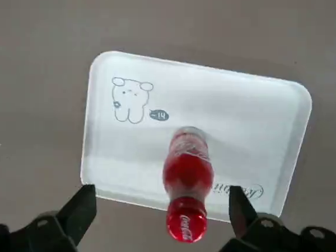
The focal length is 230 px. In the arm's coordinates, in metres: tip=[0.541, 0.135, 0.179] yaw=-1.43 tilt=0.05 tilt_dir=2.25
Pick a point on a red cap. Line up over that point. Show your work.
Red cap: pixel (187, 226)
Going straight down, the gripper lands at: (172, 154)
Offset right in the picture: about 0.016 m
Offset up in the picture: about -0.023 m
Picture right, in the arm's axes = (cos(yaw), sin(yaw)) = (cos(-1.43), sin(-1.43)) = (0.140, -0.990)
Picture up, in the arm's axes = (-sin(yaw), cos(yaw)) = (0.990, 0.140)
Move = offset right * picture right + offset up * picture up = 0.016 * (0.140, -0.990) + (-0.023) * (0.990, 0.140) = (-0.021, -0.019) m
Goal = tip + move = (0.541, 0.135) + (-0.021, -0.019) = (0.520, 0.116) m
Distance to move = sqrt((-0.021)^2 + (-0.019)^2) = 0.028 m
Lined up already (within 0.02 m)? 0.028 >= 0.02, so no
